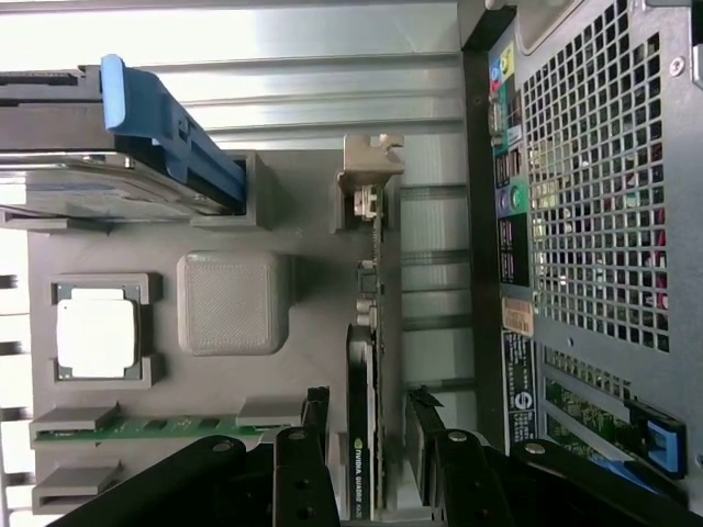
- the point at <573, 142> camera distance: 0.169 m
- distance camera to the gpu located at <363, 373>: 0.184 m
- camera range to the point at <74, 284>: 0.240 m
